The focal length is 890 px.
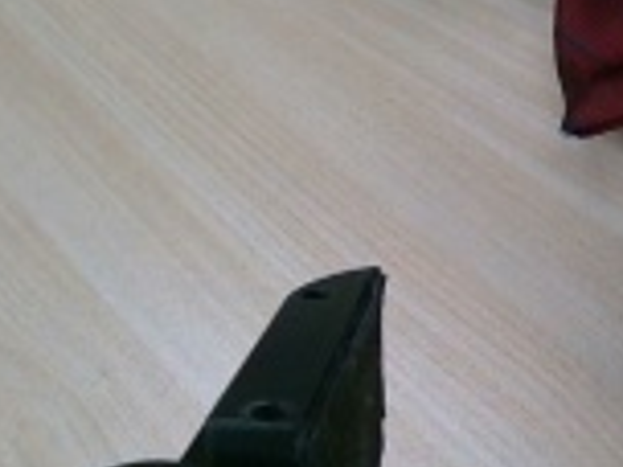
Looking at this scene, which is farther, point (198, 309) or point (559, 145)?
point (198, 309)

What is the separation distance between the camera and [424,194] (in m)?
0.184

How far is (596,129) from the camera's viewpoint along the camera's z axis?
151 mm

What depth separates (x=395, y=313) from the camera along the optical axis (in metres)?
0.179

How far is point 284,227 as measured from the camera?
19.9 centimetres

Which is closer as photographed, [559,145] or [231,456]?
[231,456]

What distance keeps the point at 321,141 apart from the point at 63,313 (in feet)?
0.245

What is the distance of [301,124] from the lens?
0.205 metres

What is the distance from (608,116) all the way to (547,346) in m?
0.044

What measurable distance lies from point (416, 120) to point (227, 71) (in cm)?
5.3

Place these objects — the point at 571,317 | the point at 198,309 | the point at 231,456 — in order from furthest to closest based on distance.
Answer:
1. the point at 198,309
2. the point at 571,317
3. the point at 231,456

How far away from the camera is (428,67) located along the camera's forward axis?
0.631 feet

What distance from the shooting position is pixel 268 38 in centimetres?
21.7

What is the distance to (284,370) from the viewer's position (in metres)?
0.081

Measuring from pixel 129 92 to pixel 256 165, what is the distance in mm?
46

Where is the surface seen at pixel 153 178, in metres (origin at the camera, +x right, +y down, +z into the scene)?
(-0.036, -0.013, 0.222)

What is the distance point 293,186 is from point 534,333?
0.216ft

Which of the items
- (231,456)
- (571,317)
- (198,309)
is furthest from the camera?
(198,309)

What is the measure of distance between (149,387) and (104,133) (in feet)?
0.221

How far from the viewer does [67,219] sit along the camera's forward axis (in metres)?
0.232

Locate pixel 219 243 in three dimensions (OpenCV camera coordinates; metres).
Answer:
(-0.019, 0.002, 0.207)

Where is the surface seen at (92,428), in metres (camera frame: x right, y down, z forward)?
(-0.047, 0.043, 0.210)
